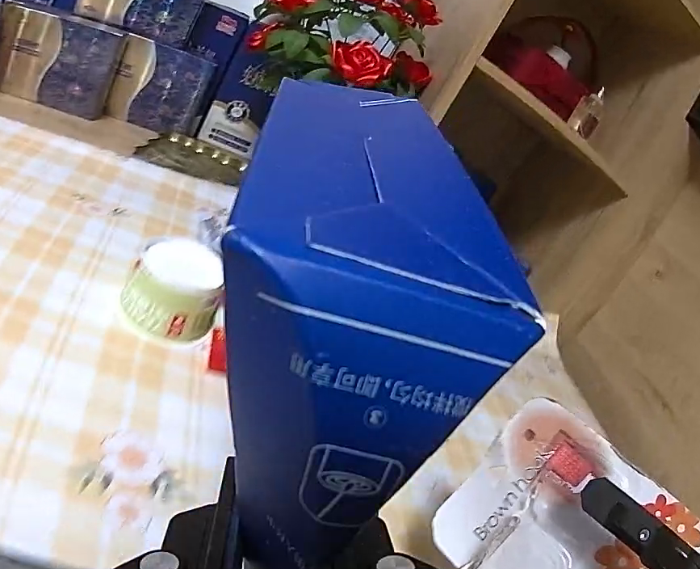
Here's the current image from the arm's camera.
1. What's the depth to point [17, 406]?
Approx. 24.0 centimetres.
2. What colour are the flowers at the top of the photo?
The flowers are red.
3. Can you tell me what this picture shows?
A gripper holds a blue carton with Chinese writing above a table with a checked, flowered cloth, with a light green tub, a white packaged item, more boxes, red flowers and wooden shelves around it.
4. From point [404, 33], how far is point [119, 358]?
Approx. 57.7 centimetres.
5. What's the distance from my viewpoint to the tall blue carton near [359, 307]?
Approx. 4.7 centimetres.
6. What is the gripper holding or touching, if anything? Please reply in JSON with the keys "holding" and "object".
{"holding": true, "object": "blue carton"}
